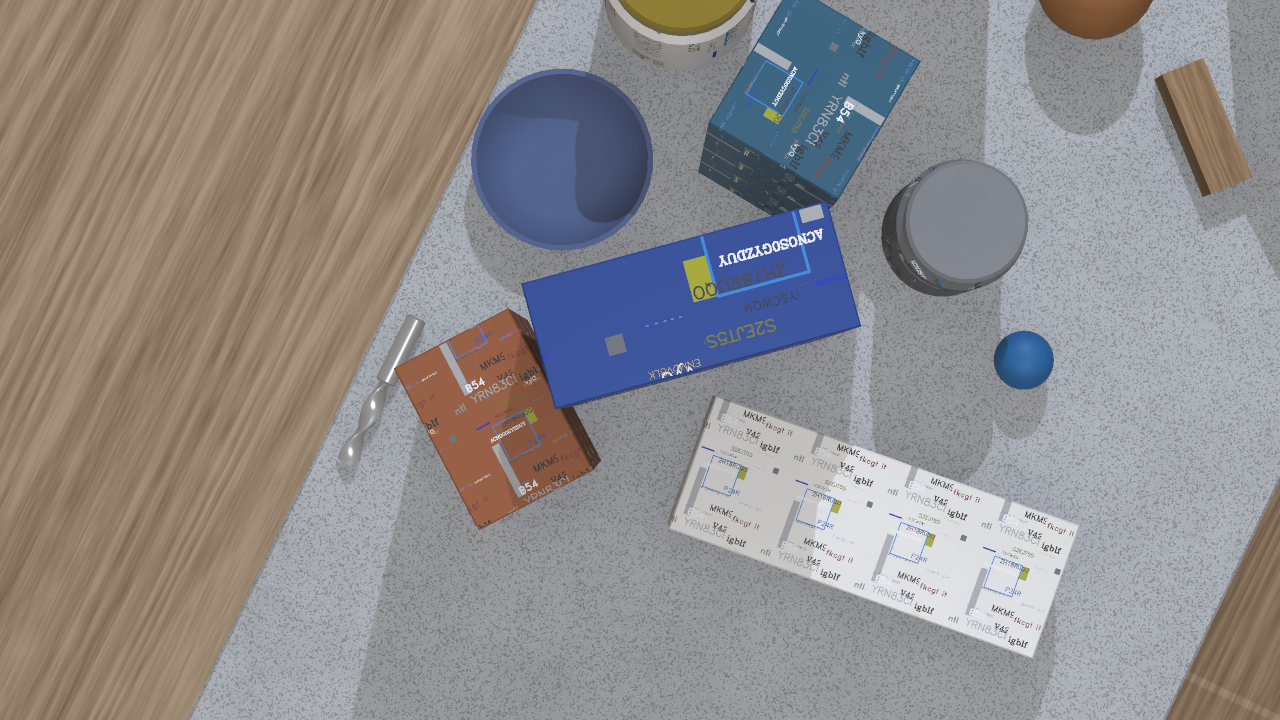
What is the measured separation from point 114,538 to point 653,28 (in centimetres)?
101.8

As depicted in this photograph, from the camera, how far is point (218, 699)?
1.171 m

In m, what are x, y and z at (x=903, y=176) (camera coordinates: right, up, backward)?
(0.152, 0.105, -1.174)

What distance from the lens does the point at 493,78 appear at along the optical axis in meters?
1.900

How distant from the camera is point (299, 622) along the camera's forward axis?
1.171 metres

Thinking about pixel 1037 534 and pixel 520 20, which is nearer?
pixel 1037 534

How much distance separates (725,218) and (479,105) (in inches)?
30.26

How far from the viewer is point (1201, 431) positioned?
1170mm

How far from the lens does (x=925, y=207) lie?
107.5 centimetres

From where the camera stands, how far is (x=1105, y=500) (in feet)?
3.838

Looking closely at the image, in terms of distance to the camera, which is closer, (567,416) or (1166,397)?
(567,416)

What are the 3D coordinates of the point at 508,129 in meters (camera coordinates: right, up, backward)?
(-0.075, 0.132, -1.166)

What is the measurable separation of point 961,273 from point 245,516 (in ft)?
3.274

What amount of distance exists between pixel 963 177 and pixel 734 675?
315 millimetres

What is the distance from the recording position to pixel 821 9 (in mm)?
961

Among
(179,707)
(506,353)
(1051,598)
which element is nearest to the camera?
(506,353)

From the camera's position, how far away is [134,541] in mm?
1895

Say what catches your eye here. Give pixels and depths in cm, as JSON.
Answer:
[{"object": "box", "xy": [496, 418], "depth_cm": 101.1}, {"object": "block", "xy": [1203, 127], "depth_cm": 115.5}]
